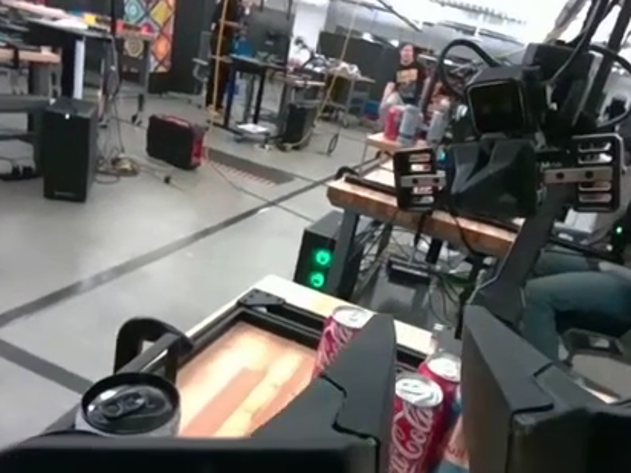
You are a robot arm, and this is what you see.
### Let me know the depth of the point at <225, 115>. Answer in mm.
5584 mm

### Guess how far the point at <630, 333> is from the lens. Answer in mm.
1682 mm

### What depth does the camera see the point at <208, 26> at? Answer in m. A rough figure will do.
5.36 m

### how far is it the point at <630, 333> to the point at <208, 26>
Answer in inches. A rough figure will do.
197 in

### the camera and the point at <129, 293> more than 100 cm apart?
Yes

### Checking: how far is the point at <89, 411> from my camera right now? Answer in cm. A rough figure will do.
29 cm

